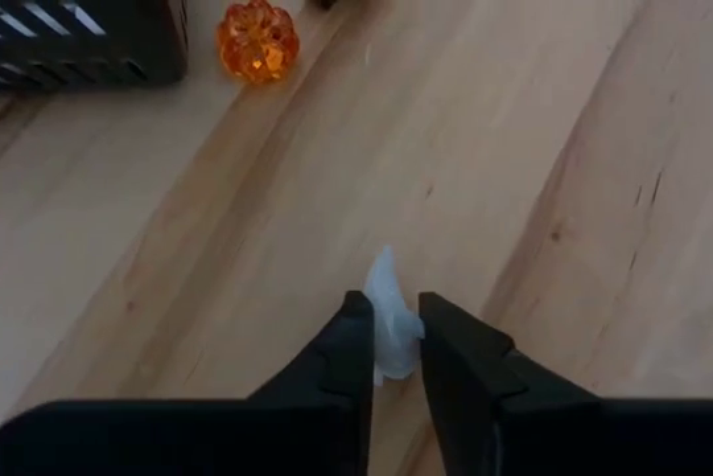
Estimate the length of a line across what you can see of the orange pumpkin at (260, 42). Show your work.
Physical size ≈ 2.2 cm
Edge pixels: (221, 23), (294, 60)
Size in pixels = sqrt((294 - 221)^2 + (60 - 23)^2) = 82 px
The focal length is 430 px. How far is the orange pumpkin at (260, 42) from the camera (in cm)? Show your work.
Depth = focal length * physical size / size in pixels = 430 * 2.2 / 82 = 11.5 cm
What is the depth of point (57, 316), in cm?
11.1
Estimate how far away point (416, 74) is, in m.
0.132
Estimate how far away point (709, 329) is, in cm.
12.6
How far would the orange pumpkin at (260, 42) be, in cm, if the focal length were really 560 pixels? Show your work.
Depth = focal length * physical size / size in pixels = 560 * 2.2 / 82 = 15.0 cm
